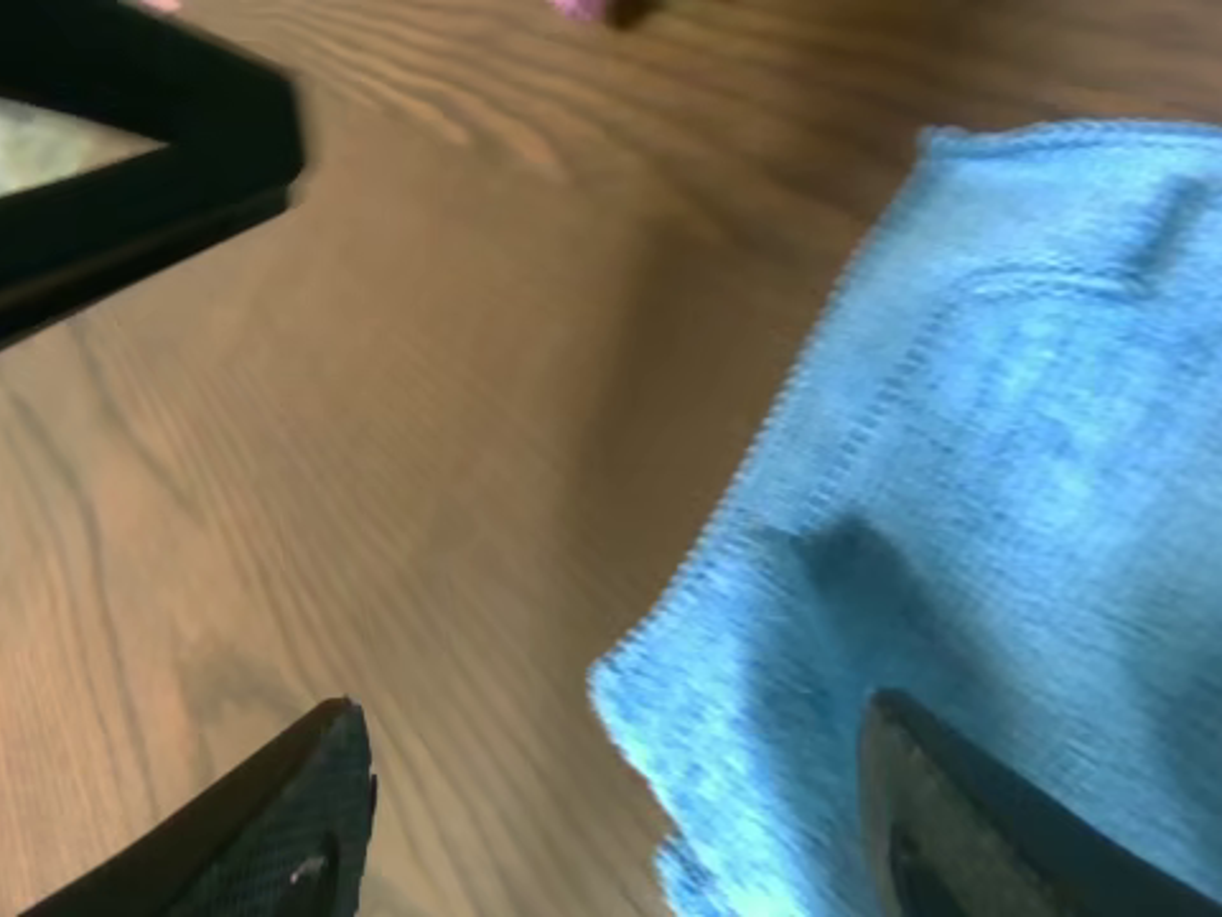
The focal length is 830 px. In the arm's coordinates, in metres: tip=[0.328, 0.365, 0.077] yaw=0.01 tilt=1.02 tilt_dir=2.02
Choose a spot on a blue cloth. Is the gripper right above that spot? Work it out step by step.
Blue cloth: at (1067, 523)
Where the gripper would land: (762, 785)
Gap right in the image ≈ 0.048 m
Gap up in the image ≈ 0.036 m
Image right, in the arm's axes = (cos(yaw), sin(yaw)) = (cos(0.01), sin(0.01)) = (1.000, 0.010)
Image up, in the arm's axes = (-sin(yaw), cos(yaw)) = (-0.010, 1.000)
Move = gap right × image right + gap up × image up = 0.048 × (1.000, 0.010) + 0.036 × (-0.010, 1.000) = (0.048, 0.036) m
Goal = tip + move = (0.328, 0.365) + (0.048, 0.036) = (0.376, 0.401) m
Length of the move = √(0.048² + 0.036²) = 0.060 m
Lined up (within 0.02 m)? 0.060 ≥ 0.02, so no
